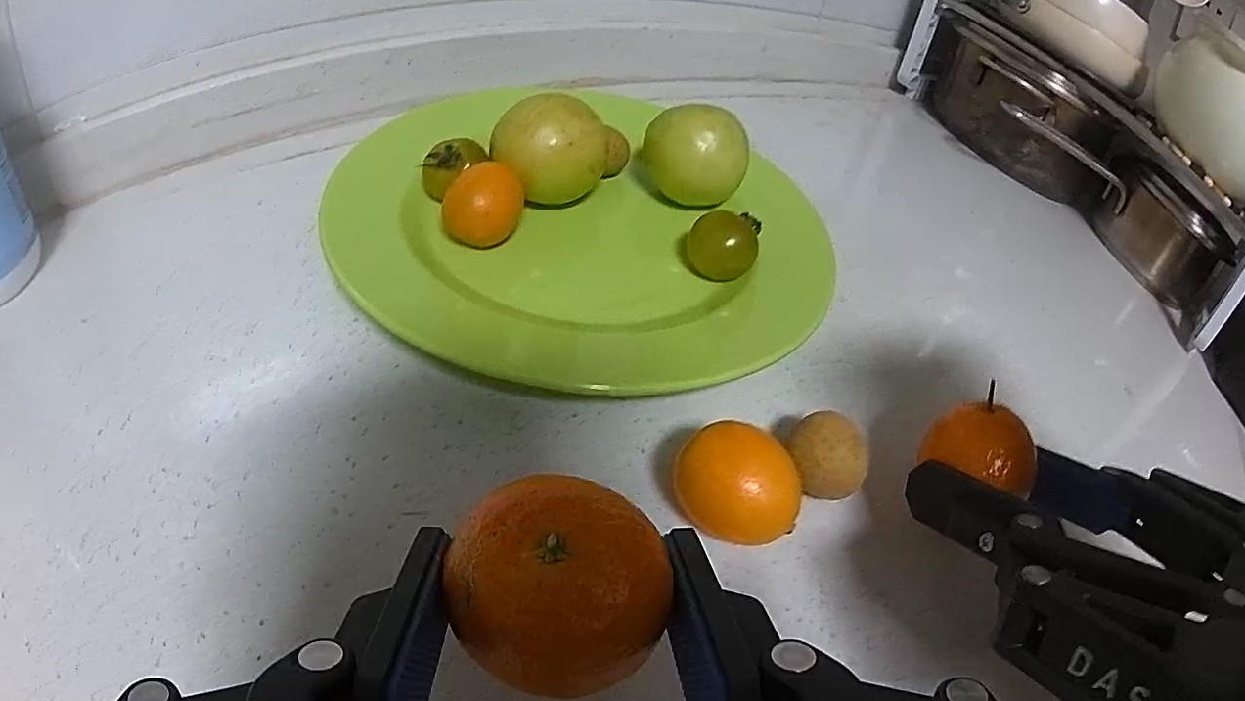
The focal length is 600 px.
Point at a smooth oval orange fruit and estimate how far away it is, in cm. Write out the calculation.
Location: (733, 479)
Opposite edges: (721, 539), (755, 426)
Span in the image = sqrt((755 - 721)^2 + (539 - 426)^2) = 118 px
Physical span ≈ 3.2 cm
Distance = focal length * physical span / span in the image = 600 * 3.2 / 118 = 16.3 cm
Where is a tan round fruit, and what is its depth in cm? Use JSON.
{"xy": [825, 448], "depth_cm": 16.9}
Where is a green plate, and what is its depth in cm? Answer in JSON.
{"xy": [587, 303], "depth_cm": 22.3}
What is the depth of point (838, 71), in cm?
45.8
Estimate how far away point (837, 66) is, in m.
0.452
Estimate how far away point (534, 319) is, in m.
0.211
